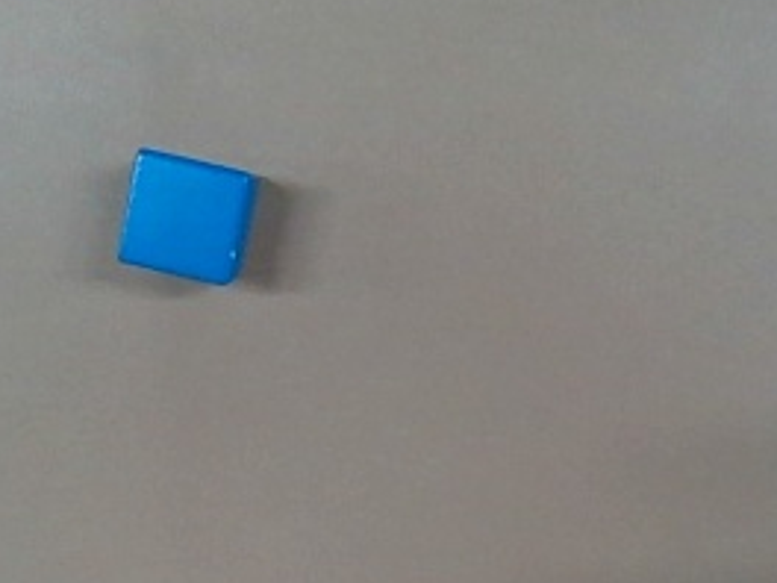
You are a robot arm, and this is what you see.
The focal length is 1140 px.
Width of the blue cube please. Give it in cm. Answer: 5.6
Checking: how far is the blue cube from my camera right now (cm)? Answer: 49.1
